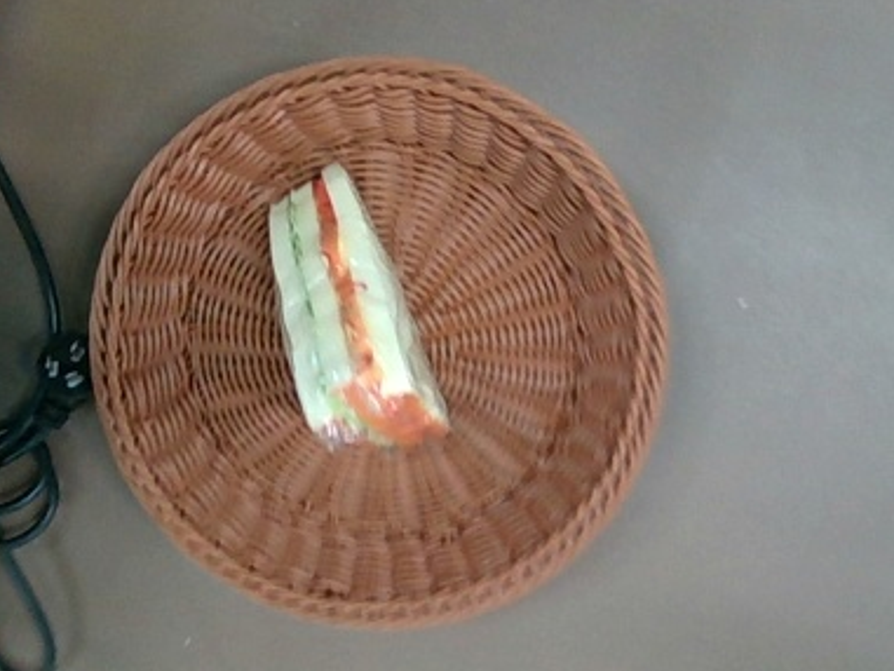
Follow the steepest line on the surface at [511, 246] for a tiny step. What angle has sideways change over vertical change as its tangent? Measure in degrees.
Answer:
82 deg.
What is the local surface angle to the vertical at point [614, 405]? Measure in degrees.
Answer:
27 deg.
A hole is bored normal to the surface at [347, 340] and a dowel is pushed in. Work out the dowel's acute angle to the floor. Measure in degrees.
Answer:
42 deg.
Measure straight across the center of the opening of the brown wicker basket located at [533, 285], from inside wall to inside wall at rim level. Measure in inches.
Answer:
11 inches.
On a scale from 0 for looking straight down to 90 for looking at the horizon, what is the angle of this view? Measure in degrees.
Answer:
8 deg.
